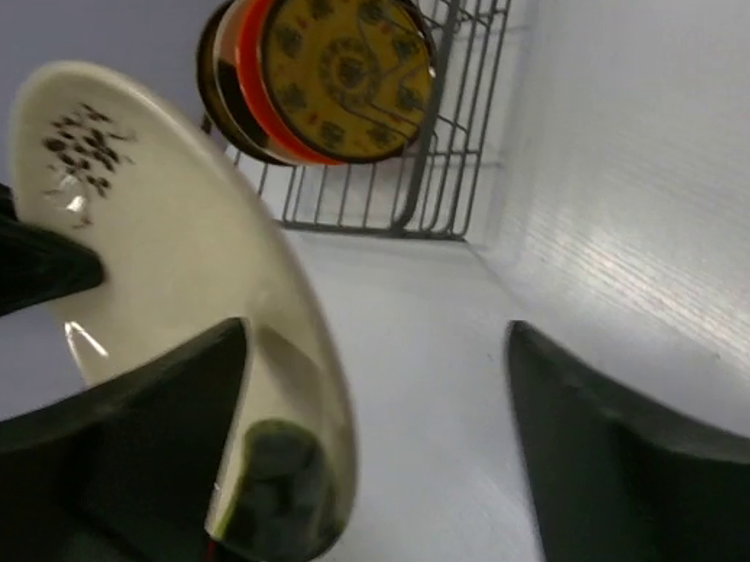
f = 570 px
Q1. Were the photo reflected across its horizontal midline, where would the orange plate at [249, 35] end up, left or right?
A1. Left.

Q2. Turn this picture through a full turn: is the orange plate at [249, 35] then on the right or left of it?
A2. Left.

